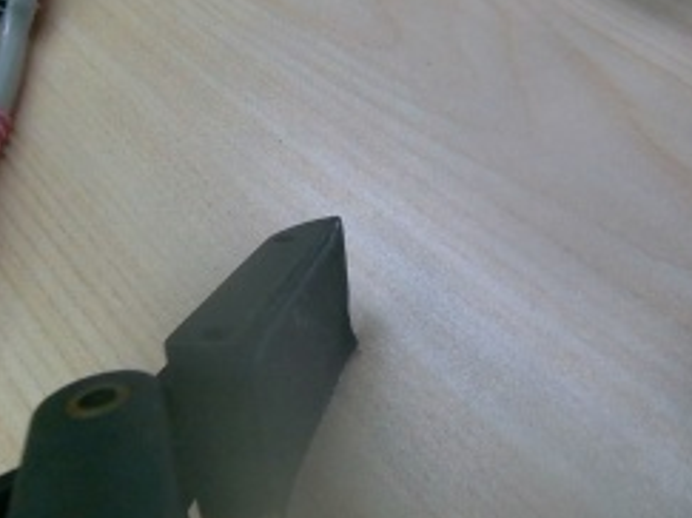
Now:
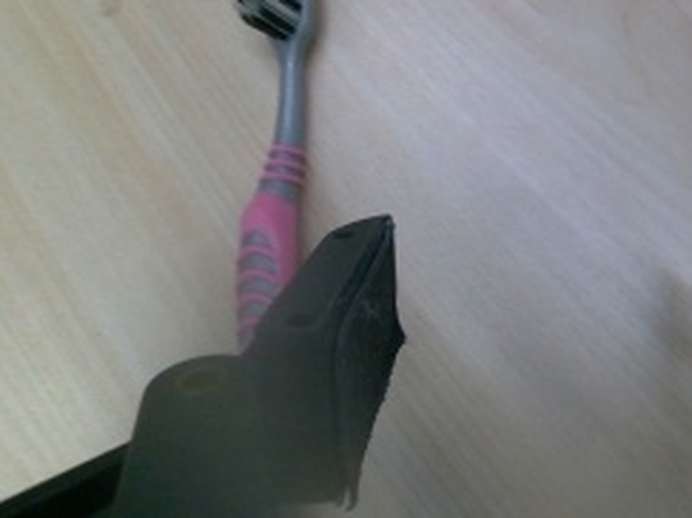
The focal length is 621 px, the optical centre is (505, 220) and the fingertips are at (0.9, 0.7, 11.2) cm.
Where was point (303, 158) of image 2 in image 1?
[9, 119]
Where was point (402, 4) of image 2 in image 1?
out of view
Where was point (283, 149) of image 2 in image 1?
out of view
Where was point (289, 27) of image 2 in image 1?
out of view
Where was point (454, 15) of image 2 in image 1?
out of view
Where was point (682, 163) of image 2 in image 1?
[431, 94]
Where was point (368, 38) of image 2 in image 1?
[113, 18]
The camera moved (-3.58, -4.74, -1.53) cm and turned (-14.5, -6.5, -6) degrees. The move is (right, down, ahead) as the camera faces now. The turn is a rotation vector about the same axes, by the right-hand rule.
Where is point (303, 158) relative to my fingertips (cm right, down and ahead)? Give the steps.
Match in image 1: (9, 119)
Lens distortion: small
With the camera's turn undone = (9, 119) rotated by (14.5, 6.5, 6) degrees = (101, -87)
Disparity in y = -87 − 158 = -245 px
Pixels from centre = -87 − 220 = -307 px
Depth = (focal length × move down − pixels from centre × move ahead) ÷ disparity = (621 × (-4.74) − (-307) × (-1.53)) ÷ (-245) = (-2943.54 − 469.71) ÷ (-245) = -3413.25 ÷ (-245) = 13.9 cm
Right of the camera = (x − centre x) × depth ÷ focal length = (303 − 505) × 13.9 ÷ 621 = -4.5 cm
Down from the camera = (y − centre y) × depth ÷ focal length = (158 − 220) × 13.9 ÷ 621 = -1.4 cm
From the fingertips = (right, down, depth) − fingertips = (-4.5, -1.4, 13.9) − (0.9, 0.7, 11.2) = (-5.4, -2.1, 2.7) cm
Between the fingers? no
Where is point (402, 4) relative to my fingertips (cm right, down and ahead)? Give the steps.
Match in image 1: out of view, so can't triangulate
Depth ≈ 15.3 cm
Right of the camera = (x − centre x) × depth ÷ focal length = (402 − 505) × 15.3 ÷ 621 = -2.5 cm
Down from the camera = (y − centre y) × depth ÷ focal length = (4 − 220) × 15.3 ÷ 621 = -5.3 cm
From the fingertips = (right, down, depth) − fingertips = (-2.5, -5.3, 15.3) − (0.9, 0.7, 11.2) = (-3.4, -6.0, 4.1) cm
Between the fingers? no
